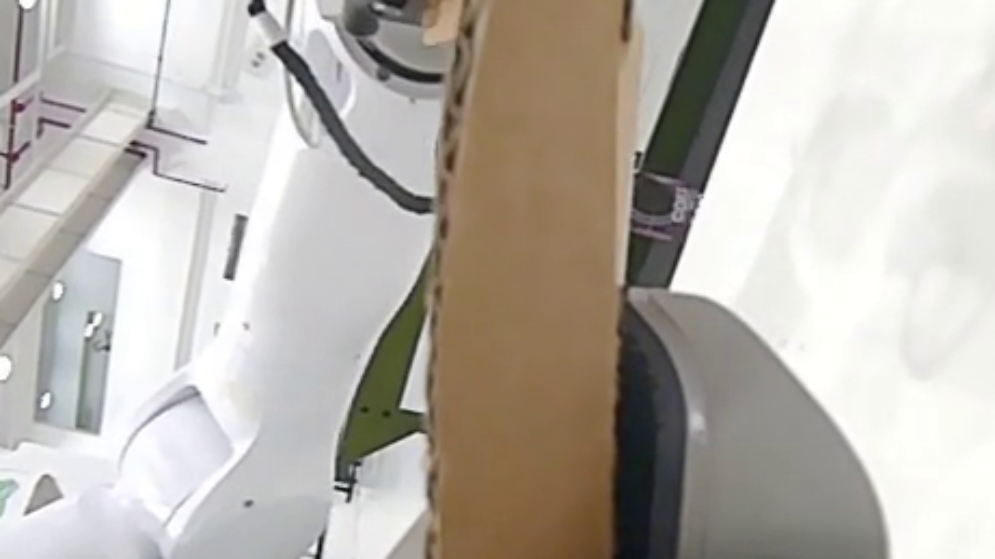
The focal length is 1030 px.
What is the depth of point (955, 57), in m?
0.443
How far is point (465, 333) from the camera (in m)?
0.082
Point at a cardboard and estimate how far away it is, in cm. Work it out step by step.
Location: (534, 523)
Opposite edges: (438, 195), (626, 188)
Apparent size = sqrt((626 - 438)**2 + (195 - 188)**2) = 188 px
Physical size ~ 1.6 cm
Distance from the camera = focal length * physical size / apparent size = 1030 * 1.6 / 188 = 8.8 cm
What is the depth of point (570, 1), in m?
0.087
